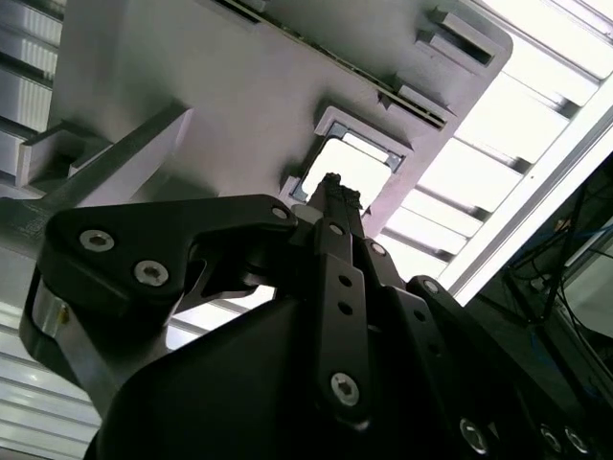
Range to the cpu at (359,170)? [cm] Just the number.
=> 22.0
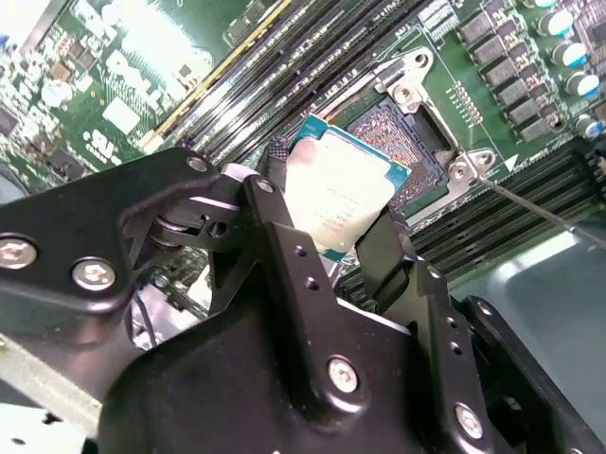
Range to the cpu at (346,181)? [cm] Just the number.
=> 14.1
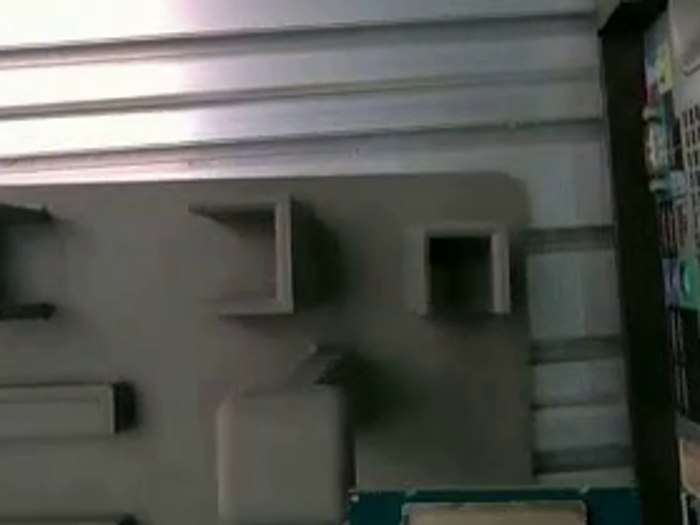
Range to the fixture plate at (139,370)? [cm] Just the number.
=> 36.3
